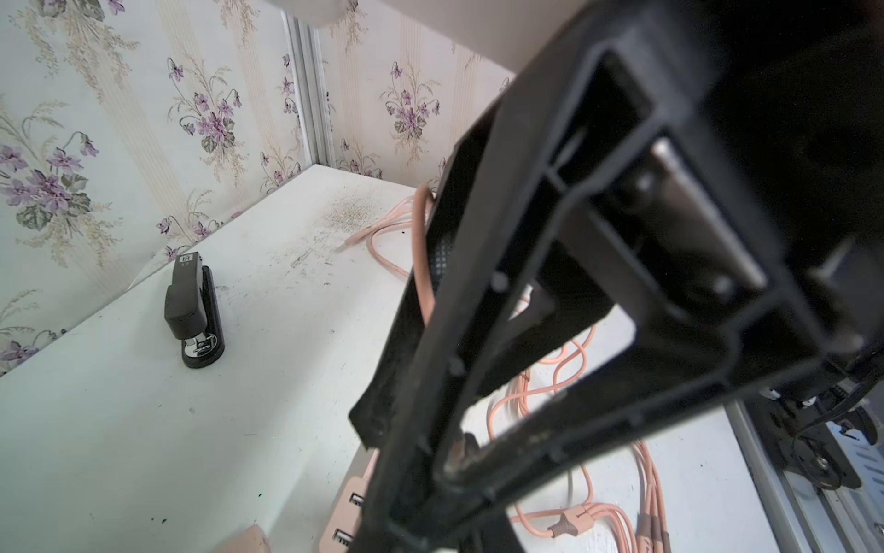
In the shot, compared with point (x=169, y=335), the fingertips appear lower.
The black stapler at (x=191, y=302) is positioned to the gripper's left.
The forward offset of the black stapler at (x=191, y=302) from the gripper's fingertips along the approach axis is 19.7cm.
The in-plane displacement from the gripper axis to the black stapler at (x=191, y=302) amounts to 24.0cm to the left and 7.4cm down.
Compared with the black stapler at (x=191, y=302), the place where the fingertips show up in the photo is lower.
